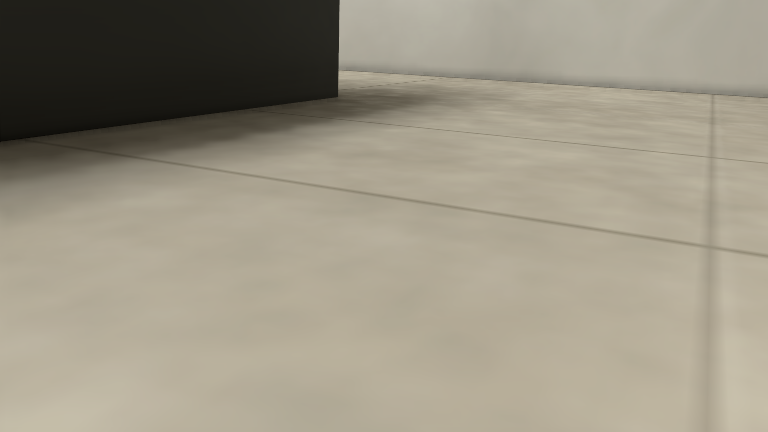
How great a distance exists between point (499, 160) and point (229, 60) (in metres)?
0.59

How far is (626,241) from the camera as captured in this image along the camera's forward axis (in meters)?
0.49

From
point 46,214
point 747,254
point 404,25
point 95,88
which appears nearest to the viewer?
point 747,254

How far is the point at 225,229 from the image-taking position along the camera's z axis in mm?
480

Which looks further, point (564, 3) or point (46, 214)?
point (564, 3)

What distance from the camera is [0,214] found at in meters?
0.50

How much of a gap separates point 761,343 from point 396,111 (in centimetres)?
99.5

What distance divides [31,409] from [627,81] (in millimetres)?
2186

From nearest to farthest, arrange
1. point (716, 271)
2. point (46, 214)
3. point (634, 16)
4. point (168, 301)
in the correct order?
point (168, 301) → point (716, 271) → point (46, 214) → point (634, 16)

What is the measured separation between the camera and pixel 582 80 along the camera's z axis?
7.236ft

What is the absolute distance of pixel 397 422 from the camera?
0.815ft

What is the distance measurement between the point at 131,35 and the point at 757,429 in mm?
940

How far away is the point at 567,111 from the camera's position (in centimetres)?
138.2

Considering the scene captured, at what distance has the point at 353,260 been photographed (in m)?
0.42

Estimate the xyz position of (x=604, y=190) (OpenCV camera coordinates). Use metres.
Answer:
(0.226, -0.026, 0.653)

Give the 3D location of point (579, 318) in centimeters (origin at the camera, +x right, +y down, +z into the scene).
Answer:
(10.7, 5.6, 34.8)

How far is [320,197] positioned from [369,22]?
2.07 meters

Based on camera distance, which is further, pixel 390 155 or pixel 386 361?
pixel 390 155

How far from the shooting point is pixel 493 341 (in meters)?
0.32

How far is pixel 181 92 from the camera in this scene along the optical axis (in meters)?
1.06

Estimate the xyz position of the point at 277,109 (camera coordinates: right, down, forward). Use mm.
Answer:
(-206, -206, 1229)

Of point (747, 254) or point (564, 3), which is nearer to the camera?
point (747, 254)

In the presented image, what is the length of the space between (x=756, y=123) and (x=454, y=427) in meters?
1.30
